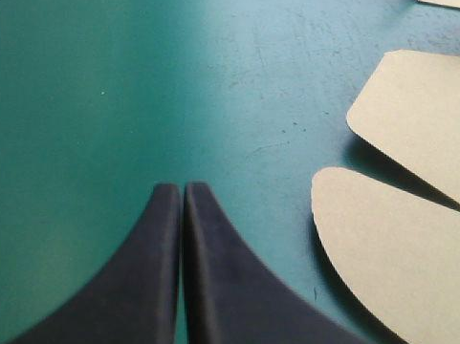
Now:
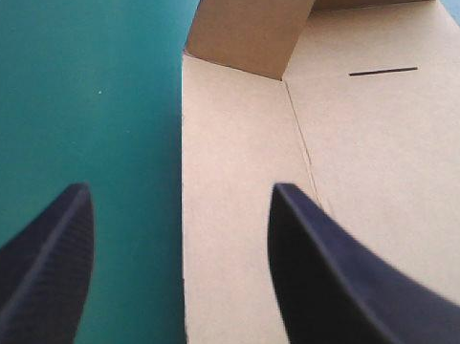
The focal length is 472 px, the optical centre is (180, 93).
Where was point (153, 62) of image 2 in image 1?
[157, 63]
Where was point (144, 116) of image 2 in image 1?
[149, 116]
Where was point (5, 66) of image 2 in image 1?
[9, 67]
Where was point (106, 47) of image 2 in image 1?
[110, 47]
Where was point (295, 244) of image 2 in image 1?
on the gripper
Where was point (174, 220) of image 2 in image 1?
hidden
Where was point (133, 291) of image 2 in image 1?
hidden
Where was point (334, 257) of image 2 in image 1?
on the gripper
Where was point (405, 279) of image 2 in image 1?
on the gripper
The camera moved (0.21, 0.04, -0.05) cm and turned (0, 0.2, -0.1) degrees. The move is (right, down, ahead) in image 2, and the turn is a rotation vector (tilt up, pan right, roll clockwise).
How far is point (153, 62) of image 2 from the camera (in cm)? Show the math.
Same point in image 1: (157, 63)
Lens distortion: small
Without the rotation = (157, 63) rotated by (0, -0.2, 0.1) degrees = (155, 63)
Disparity in x = 155 - 153 = 2 px, too small to triangulate
Estimated depth ≈ 49.0 cm
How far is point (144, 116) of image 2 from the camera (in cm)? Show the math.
Same point in image 1: (149, 116)
Lens distortion: small
Without the rotation = (149, 116) rotated by (0, -0.2, 0.1) degrees = (147, 116)
Disparity in x = 147 - 144 = 3 px, too small to triangulate
Estimated depth ≈ 42.4 cm
